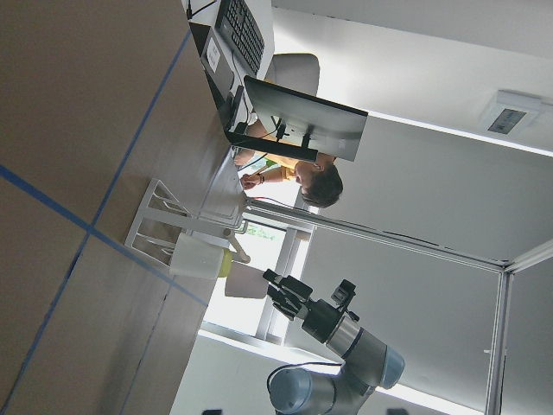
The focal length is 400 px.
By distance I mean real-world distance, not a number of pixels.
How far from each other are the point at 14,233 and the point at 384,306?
227.0 centimetres

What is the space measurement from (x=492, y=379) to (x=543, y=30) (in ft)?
5.830

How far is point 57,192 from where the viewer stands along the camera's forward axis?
50.0cm

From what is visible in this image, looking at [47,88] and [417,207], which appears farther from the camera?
[417,207]

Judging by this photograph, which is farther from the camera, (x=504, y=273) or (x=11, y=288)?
(x=504, y=273)

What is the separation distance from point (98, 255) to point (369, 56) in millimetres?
2147

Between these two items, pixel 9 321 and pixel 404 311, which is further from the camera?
pixel 404 311

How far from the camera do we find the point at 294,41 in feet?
7.963

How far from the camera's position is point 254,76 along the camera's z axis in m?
1.463

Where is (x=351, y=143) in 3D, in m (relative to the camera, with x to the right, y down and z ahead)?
(0.218, -0.196, 1.179)

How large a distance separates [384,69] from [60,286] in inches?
90.83

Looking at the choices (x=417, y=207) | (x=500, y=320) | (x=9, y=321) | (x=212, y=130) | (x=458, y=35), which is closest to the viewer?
(x=9, y=321)

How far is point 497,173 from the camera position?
2690 millimetres

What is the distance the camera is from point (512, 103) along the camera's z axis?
7.530 feet

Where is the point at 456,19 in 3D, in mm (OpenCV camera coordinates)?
(929, -984, 2070)

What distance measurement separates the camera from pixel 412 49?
2.208m

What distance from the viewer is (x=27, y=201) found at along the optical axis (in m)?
0.455

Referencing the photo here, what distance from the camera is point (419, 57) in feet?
7.382

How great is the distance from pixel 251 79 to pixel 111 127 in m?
0.485

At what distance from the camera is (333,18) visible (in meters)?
2.154

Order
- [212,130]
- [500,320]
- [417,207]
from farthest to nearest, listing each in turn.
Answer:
1. [417,207]
2. [500,320]
3. [212,130]

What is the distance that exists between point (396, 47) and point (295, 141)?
4.190 feet

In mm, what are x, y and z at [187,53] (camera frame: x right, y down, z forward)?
(-164, -289, 741)
